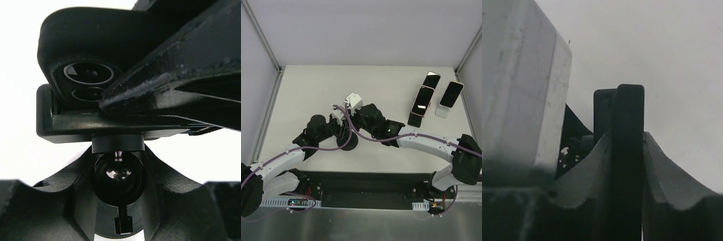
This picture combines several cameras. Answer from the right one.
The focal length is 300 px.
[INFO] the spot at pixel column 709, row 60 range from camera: 38.6 cm
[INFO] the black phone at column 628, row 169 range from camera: 11.3 cm
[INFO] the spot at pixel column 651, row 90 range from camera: 37.2 cm
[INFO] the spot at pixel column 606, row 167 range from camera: 10.6 cm
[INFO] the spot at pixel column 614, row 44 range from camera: 39.0 cm
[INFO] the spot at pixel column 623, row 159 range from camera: 11.5 cm
